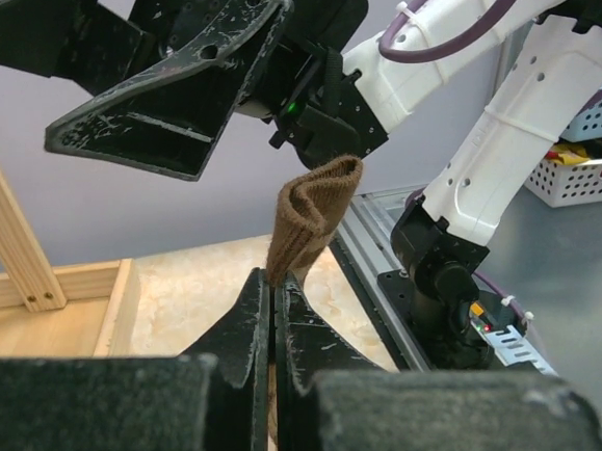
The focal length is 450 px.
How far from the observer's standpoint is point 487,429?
3.1 centimetres

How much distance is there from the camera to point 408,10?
0.34 m

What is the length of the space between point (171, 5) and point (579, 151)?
67.8 centimetres

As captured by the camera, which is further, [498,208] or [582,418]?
[498,208]

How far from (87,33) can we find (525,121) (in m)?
0.34

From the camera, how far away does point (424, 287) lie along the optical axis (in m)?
0.45

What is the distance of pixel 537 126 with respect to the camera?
387mm

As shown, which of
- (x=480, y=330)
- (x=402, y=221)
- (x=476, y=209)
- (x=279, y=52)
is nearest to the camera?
(x=279, y=52)

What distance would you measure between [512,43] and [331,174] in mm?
664

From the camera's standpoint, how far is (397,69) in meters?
0.33

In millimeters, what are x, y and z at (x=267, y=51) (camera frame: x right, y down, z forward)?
(-17, -85, 217)

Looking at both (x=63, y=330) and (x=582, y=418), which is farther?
(x=63, y=330)

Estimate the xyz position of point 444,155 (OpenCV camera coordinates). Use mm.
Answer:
(245, -121, 788)

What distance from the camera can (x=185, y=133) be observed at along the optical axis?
0.22 metres

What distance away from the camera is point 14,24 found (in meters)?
0.22

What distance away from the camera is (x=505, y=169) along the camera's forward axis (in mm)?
404

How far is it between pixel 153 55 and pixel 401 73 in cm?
17.7

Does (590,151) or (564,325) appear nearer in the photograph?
(564,325)

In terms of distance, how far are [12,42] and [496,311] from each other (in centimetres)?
54.0

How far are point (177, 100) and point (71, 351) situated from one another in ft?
1.36

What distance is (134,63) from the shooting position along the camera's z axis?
25.6cm

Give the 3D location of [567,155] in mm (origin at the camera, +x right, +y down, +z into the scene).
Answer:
(387, -103, 675)

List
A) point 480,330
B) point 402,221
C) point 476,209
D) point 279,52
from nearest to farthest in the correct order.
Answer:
1. point 279,52
2. point 476,209
3. point 402,221
4. point 480,330
